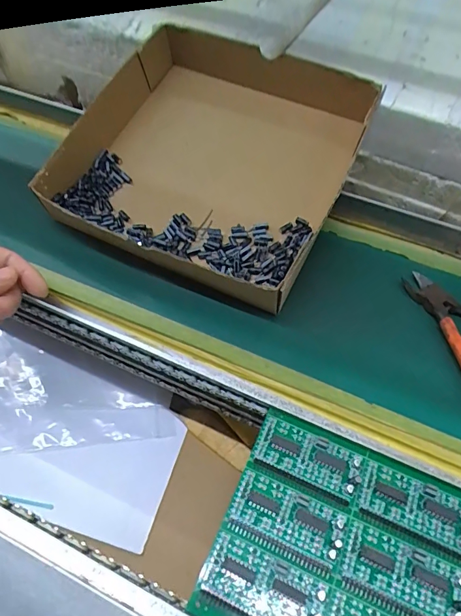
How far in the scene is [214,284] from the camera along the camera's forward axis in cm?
31.5

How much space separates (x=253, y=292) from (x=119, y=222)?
0.487ft

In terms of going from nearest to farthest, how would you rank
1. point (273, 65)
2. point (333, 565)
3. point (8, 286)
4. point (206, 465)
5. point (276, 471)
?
1. point (333, 565)
2. point (276, 471)
3. point (8, 286)
4. point (206, 465)
5. point (273, 65)

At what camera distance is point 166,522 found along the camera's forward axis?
33.5 cm

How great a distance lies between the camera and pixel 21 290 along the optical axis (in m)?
0.315

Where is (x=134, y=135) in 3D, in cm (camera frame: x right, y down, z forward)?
(-9.9, -17.9, 43.4)

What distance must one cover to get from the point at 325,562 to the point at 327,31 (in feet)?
1.697

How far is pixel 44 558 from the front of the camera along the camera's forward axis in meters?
0.229

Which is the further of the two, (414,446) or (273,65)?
(273,65)

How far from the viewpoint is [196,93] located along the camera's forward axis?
17.39 inches

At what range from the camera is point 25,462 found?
1.178ft

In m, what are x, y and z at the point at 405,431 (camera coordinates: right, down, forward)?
(0.113, 0.080, 0.271)

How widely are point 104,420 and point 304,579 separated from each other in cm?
22.3

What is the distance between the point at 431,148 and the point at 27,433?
0.473 meters

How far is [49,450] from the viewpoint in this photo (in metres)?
0.367

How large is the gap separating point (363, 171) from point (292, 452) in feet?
1.117

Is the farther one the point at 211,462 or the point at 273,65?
the point at 273,65

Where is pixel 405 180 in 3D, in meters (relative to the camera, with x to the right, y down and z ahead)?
(0.193, -0.141, 0.463)

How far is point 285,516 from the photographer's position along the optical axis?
251 mm

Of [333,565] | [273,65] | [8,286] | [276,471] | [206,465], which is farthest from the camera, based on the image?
[273,65]

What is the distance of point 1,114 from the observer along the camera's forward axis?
1.540 feet

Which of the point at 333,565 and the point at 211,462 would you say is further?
the point at 211,462

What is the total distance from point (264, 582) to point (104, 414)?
212 mm
